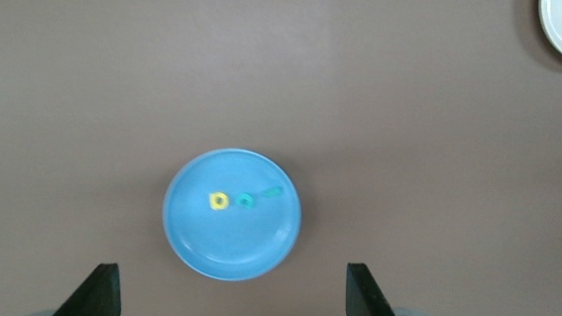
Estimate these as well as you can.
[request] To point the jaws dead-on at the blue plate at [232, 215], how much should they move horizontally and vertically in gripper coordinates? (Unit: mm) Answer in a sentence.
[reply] You'd move 30 mm to the left and 108 mm down.
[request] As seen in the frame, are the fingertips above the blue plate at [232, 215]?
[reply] No.
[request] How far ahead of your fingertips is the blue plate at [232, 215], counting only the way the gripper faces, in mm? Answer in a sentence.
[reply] The blue plate at [232, 215] is 406 mm ahead.
